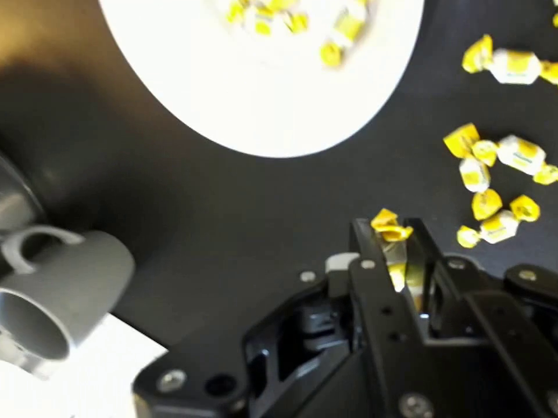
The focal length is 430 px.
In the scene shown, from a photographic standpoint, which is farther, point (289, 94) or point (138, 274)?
point (138, 274)

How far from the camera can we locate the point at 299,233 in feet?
1.203

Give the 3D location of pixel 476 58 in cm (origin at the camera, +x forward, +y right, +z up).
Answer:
(23.7, 11.4, 8.7)

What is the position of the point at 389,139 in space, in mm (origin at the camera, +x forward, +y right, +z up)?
(293, 77, 49)

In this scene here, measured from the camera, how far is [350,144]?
0.305 m

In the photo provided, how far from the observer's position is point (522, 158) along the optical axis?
0.831 feet

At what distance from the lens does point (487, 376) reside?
0.083m

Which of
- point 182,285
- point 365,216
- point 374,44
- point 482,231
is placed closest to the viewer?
point 374,44

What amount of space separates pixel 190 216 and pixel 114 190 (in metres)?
0.080

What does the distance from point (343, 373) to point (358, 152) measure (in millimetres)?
236

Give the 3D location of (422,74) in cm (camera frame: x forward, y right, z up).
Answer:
(26.2, 9.0, 8.5)

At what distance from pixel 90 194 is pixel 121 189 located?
0.042 metres

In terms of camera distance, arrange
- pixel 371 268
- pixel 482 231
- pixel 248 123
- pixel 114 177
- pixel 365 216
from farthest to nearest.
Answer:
pixel 114 177
pixel 365 216
pixel 482 231
pixel 248 123
pixel 371 268

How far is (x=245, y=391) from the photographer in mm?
87

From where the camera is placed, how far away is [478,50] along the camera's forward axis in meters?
0.236

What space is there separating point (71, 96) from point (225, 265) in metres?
0.199

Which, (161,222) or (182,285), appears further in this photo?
(182,285)

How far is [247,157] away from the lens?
0.343 meters

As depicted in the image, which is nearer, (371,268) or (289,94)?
(371,268)

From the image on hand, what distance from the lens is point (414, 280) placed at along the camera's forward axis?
0.475 feet

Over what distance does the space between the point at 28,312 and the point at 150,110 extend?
23.0 cm

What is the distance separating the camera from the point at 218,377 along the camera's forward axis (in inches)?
3.42

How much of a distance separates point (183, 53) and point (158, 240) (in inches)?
8.73
